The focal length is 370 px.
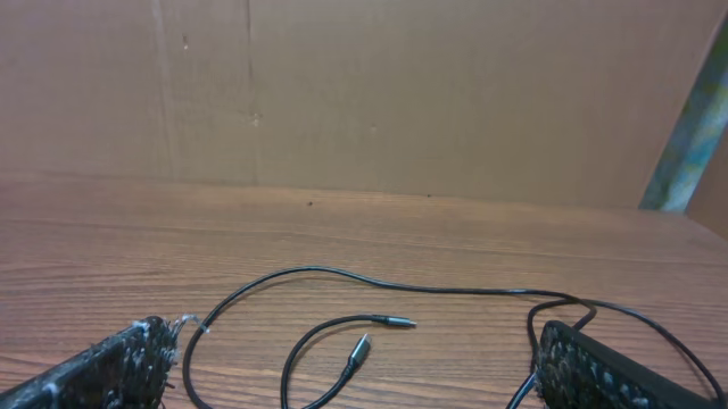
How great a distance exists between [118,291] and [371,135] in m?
0.402

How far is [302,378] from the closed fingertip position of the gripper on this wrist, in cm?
23.4

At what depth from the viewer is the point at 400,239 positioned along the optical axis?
0.504 m

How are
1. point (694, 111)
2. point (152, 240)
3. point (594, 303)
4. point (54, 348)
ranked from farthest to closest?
point (694, 111) > point (152, 240) > point (594, 303) > point (54, 348)

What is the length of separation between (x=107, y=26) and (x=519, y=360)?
70.0cm

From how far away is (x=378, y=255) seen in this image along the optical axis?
466mm

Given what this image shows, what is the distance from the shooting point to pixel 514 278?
43.3 centimetres

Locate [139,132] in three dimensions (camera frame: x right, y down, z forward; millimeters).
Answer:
(-370, -118, 613)

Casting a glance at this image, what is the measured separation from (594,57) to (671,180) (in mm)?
283

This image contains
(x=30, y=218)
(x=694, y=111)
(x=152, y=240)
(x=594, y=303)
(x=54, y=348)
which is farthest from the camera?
(x=694, y=111)

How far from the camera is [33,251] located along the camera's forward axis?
434 millimetres

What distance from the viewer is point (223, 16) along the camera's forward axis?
0.541 metres

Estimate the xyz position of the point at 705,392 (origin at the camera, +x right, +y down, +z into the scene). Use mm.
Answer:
(287, 158, 306)

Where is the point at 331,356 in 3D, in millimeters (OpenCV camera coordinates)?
(-25, 133, 320)

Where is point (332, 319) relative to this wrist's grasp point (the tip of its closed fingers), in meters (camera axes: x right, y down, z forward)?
(-0.027, 0.079, 0.265)

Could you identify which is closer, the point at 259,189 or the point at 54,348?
the point at 54,348

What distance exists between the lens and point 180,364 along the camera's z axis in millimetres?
304

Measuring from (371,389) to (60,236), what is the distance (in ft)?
1.440

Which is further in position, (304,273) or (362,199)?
(362,199)

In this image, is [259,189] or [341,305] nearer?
[341,305]

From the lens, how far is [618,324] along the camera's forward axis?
37.2 centimetres

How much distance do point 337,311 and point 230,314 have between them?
0.104 metres

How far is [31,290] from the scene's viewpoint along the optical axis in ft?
1.223

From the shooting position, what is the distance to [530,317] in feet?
1.217

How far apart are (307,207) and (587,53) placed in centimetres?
47.6

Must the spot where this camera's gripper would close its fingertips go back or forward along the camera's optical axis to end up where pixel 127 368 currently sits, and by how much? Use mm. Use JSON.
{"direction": "back", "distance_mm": 19}

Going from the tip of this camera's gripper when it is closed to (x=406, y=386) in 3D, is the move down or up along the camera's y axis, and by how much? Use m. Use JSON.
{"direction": "down", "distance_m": 0.113}
